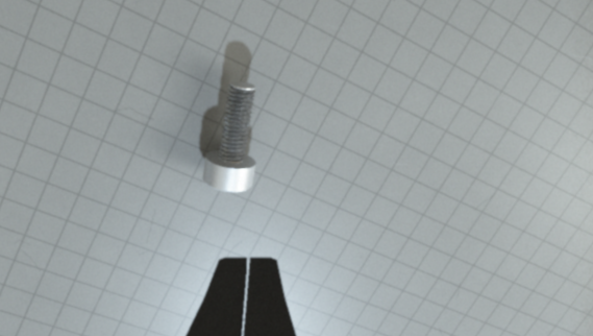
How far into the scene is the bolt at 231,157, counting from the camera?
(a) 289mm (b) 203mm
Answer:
b
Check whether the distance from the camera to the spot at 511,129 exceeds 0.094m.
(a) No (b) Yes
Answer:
b
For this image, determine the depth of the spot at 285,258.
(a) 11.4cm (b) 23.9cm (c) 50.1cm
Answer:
b
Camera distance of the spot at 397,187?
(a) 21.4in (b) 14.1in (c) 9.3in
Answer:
c
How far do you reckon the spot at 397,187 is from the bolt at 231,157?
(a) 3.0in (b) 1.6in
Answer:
a
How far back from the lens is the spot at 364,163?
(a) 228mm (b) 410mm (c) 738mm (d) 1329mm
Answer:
a
